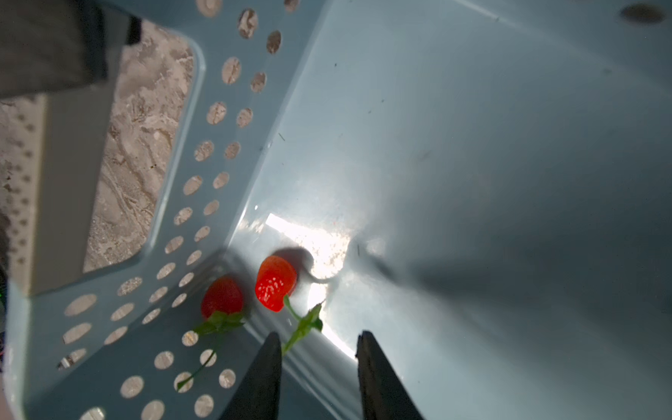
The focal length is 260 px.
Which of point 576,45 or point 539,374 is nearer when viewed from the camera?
point 576,45

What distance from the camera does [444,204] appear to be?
106 mm

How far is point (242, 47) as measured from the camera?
0.082 meters

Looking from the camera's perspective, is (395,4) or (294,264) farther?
(294,264)

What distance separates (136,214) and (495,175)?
8.29 inches

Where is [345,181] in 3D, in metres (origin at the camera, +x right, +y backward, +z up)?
(0.004, -0.117, 0.012)

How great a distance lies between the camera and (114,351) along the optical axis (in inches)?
4.34

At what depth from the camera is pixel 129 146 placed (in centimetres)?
16.0

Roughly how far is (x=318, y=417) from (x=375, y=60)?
0.167 m

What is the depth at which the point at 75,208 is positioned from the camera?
0.216 feet

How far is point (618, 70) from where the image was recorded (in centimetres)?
8.4

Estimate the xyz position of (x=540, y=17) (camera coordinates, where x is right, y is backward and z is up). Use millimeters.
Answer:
(68, -87, 60)

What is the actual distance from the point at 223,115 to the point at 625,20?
132mm

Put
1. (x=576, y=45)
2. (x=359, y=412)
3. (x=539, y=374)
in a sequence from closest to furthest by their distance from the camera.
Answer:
(x=576, y=45), (x=539, y=374), (x=359, y=412)

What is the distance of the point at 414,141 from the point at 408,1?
49 millimetres

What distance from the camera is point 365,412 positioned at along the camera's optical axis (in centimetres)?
8.5

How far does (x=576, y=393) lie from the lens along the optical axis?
104 mm

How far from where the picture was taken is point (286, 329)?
0.472ft

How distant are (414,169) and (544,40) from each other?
0.056 metres

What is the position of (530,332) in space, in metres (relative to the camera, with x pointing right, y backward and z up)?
(0.076, -0.105, -0.045)

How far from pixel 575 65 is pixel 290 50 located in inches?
3.91

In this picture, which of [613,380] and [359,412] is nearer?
[613,380]

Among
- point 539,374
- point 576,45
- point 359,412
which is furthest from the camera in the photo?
point 359,412
